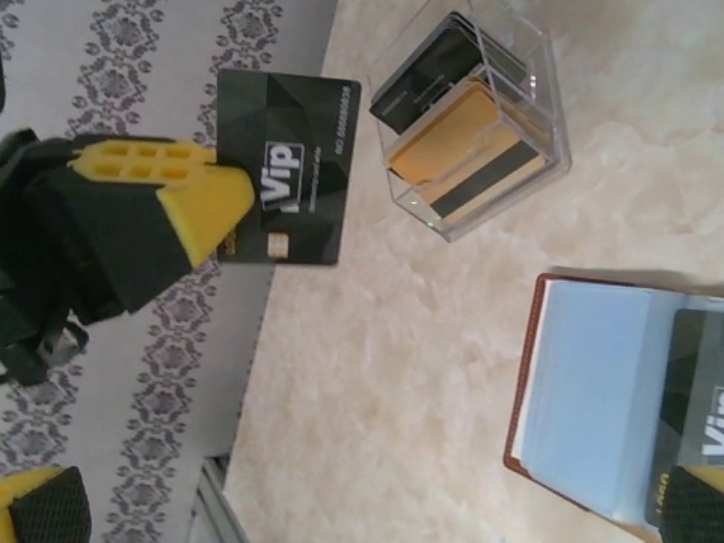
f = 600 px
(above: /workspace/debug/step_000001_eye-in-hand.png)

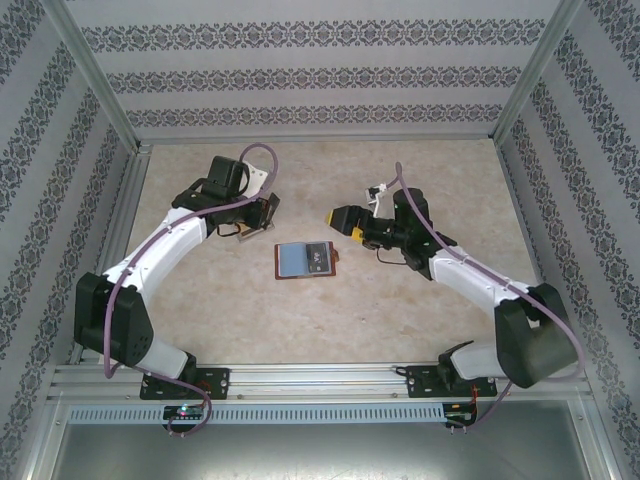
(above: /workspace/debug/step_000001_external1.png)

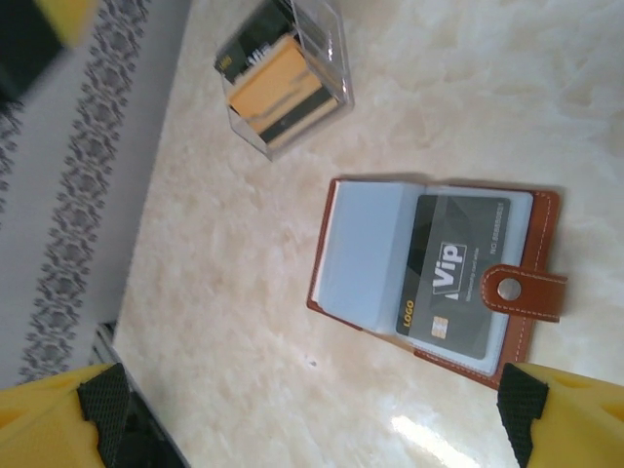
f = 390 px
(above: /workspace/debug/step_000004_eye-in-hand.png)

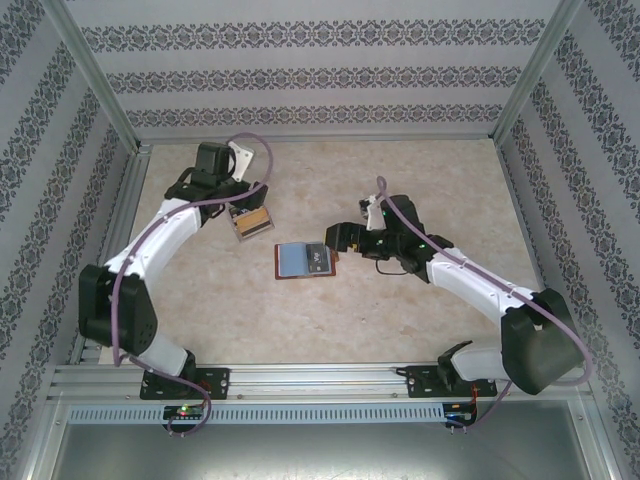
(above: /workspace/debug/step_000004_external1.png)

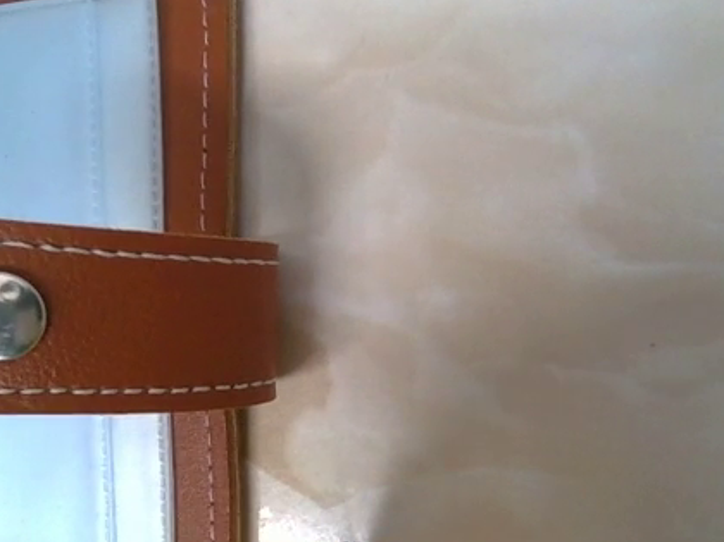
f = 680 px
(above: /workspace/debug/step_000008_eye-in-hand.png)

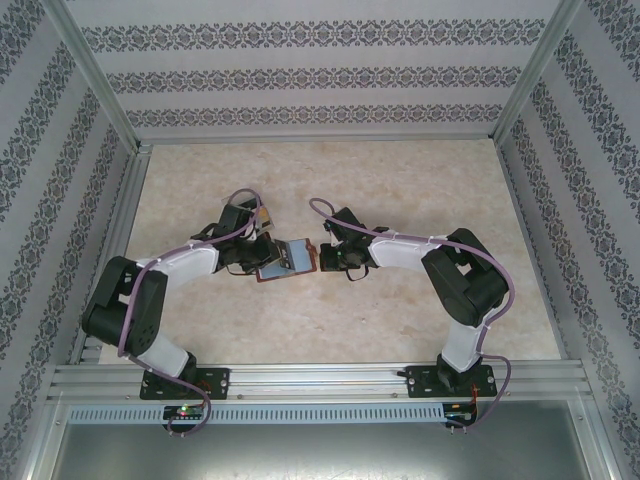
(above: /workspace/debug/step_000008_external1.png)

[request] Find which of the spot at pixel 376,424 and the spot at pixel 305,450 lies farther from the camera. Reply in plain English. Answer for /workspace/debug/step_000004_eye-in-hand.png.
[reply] The spot at pixel 305,450 sits farther back.
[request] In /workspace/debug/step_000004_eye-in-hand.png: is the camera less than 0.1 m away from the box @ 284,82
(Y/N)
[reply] N
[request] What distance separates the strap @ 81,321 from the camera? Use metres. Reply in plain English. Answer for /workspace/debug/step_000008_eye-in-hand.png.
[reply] About 0.074 m.
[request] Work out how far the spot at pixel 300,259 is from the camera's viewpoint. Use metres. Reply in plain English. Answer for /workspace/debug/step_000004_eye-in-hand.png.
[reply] The camera is 0.322 m from the spot at pixel 300,259.
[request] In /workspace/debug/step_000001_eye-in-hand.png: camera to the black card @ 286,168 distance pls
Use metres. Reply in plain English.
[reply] The camera is 0.239 m from the black card @ 286,168.
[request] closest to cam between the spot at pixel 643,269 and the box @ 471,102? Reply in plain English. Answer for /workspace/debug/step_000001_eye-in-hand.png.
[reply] The spot at pixel 643,269, I think.
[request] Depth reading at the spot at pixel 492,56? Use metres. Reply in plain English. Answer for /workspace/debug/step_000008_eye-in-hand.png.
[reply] I'd say 0.088 m.
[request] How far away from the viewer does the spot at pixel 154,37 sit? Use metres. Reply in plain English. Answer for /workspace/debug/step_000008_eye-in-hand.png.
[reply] Close to 0.103 m.
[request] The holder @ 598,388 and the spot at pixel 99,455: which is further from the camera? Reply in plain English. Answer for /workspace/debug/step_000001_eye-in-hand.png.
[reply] That would be the spot at pixel 99,455.
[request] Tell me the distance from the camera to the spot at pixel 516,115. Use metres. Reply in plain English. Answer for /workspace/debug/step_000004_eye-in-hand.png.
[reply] That's 0.210 m.
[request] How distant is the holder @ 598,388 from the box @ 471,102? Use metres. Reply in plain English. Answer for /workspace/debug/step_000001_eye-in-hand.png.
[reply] They're about 0.159 m apart.
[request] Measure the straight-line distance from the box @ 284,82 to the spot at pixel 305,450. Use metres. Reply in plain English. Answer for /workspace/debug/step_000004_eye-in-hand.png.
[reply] Looks like 0.284 m.
